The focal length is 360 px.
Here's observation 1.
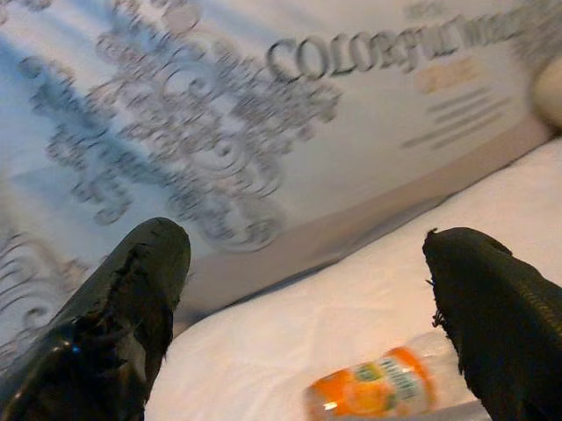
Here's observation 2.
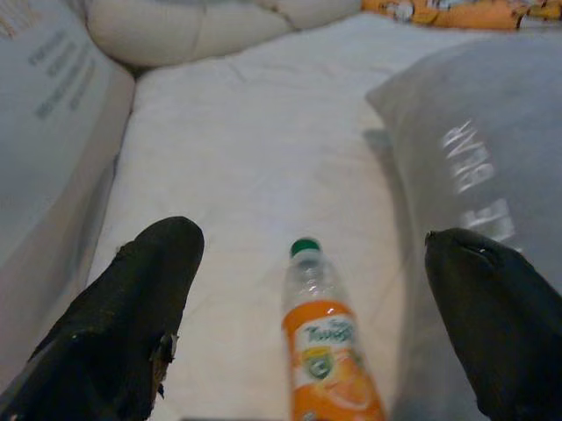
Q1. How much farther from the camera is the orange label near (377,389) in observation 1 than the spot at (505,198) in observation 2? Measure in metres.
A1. 0.073 m

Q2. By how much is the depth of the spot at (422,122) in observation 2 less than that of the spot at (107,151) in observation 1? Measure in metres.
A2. 0.079 m

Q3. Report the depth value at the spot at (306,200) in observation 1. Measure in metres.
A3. 0.484 m

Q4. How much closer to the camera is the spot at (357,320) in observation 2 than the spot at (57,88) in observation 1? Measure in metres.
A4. 0.064 m

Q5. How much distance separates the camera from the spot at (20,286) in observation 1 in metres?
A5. 0.327 m

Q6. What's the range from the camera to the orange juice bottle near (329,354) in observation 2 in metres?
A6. 0.223 m

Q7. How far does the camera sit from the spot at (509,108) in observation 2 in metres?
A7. 0.244 m

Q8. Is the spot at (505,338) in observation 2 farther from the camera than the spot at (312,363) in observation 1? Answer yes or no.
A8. no

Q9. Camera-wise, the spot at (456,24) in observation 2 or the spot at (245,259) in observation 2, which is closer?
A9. the spot at (245,259) in observation 2

